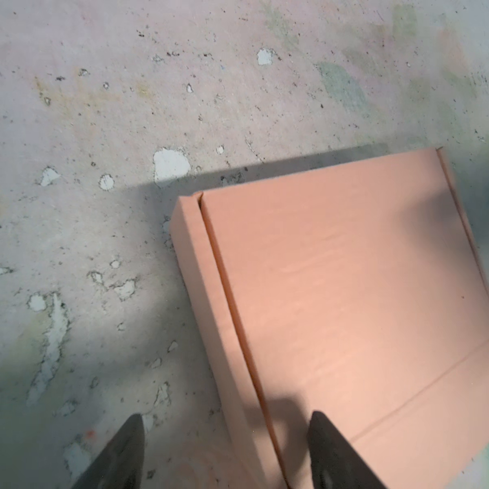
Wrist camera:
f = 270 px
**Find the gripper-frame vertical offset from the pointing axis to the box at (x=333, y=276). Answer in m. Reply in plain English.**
The up/down move of the end effector in its own frame that lines it up with the box at (x=333, y=276) is 0.034 m up.

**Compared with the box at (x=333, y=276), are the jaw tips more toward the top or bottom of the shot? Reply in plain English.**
The jaw tips are nearer the bottom of the shot than the box at (x=333, y=276).

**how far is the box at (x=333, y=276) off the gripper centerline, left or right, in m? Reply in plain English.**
The left/right gap between the gripper fingers and the box at (x=333, y=276) measures 0.046 m to the right.

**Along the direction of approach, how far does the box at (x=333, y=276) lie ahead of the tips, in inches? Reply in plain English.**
The gripper's remaining advance to be level with the box at (x=333, y=276) is 1.5 in.

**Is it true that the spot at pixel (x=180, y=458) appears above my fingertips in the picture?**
No.

